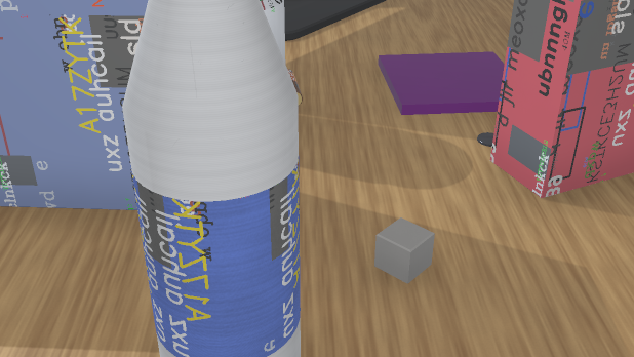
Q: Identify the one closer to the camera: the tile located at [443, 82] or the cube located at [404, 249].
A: cube
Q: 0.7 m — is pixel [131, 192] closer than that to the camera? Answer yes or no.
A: yes
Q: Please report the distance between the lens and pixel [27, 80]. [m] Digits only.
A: 0.374
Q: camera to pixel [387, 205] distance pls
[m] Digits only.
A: 0.424
